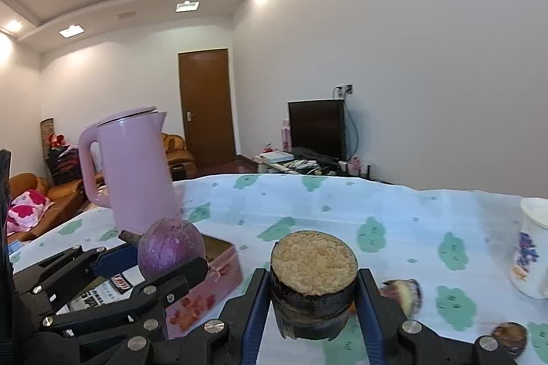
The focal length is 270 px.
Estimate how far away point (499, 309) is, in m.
0.217
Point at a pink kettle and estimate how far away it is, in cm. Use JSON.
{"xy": [140, 197], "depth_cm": 39.1}
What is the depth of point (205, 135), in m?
4.100
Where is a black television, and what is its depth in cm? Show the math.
Position in the image: (318, 123)
Endpoints: (316, 100), (319, 159)
Apparent size = sqrt((319 - 316)^2 + (159 - 100)^2) = 59 px
Real size: about 47.0 cm
Depth = focal length * real size / apparent size = 270 * 47.0 / 59 = 215.1 cm
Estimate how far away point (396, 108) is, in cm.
146.7
